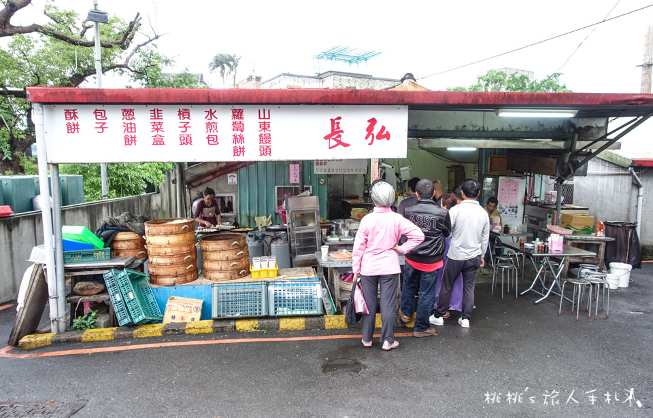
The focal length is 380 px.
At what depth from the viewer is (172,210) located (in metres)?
16.7

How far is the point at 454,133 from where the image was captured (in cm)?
838

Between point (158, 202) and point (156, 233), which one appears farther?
point (158, 202)

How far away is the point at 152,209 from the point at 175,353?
35.6 ft

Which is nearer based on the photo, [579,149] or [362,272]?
[362,272]

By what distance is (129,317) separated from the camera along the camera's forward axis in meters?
5.43

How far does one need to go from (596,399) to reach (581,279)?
272 cm

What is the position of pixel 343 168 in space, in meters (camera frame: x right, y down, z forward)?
(0.52, -1.26, 11.75)

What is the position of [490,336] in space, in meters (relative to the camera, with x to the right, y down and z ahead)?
(2.38, 1.84, 5.50)

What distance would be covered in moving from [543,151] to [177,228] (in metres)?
8.94

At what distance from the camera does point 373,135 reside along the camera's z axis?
18.3 ft

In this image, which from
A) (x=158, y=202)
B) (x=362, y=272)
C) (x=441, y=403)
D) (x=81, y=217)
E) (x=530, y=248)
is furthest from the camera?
(x=158, y=202)

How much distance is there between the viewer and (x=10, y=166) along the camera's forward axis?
47.2ft

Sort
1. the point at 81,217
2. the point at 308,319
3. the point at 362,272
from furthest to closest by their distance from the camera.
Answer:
the point at 81,217 > the point at 308,319 > the point at 362,272

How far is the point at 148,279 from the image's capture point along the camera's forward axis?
611 cm

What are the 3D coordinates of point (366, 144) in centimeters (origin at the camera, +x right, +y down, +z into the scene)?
(60, -95, 559)

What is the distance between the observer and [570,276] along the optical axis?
9094 mm

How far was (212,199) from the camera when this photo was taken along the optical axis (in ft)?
32.9

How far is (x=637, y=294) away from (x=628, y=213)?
4.69 m

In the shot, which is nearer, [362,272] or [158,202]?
[362,272]

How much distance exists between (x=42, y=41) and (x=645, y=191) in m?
21.8

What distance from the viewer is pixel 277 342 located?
17.3 ft

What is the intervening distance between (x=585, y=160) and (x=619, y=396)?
5869mm
